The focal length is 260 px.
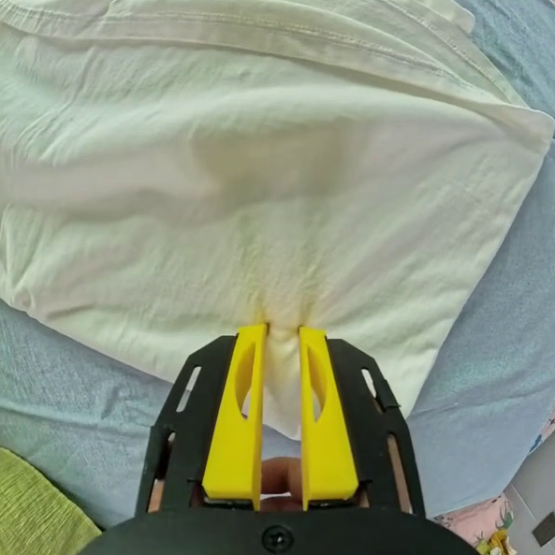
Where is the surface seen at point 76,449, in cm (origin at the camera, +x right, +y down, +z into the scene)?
(-28.5, 21.7, 24.2)

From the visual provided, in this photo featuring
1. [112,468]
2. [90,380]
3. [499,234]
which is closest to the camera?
[499,234]

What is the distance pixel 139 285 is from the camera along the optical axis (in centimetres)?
19.9

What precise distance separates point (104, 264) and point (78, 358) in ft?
0.35

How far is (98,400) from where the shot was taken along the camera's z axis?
0.22 m

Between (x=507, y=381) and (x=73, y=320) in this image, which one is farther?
(x=507, y=381)

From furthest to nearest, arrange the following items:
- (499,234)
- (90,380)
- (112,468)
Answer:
1. (112,468)
2. (90,380)
3. (499,234)

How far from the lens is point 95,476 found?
0.26 metres

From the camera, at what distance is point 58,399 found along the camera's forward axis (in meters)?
0.22

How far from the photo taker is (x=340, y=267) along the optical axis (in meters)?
0.19

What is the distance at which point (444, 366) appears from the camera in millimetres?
231

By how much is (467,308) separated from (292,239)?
183 millimetres

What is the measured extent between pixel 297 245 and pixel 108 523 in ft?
2.02

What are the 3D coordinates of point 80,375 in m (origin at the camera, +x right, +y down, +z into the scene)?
(-0.209, 0.090, 0.214)

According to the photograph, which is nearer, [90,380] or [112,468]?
[90,380]

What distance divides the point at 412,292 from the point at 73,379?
34.2 centimetres

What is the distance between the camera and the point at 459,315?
0.21 metres

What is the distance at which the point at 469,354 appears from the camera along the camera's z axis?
22.9 cm

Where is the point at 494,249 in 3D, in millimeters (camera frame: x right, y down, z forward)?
(190, -36, 187)

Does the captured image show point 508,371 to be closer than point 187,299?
No

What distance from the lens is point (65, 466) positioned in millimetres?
252

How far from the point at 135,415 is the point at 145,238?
0.18 metres

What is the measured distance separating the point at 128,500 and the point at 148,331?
1.078ft
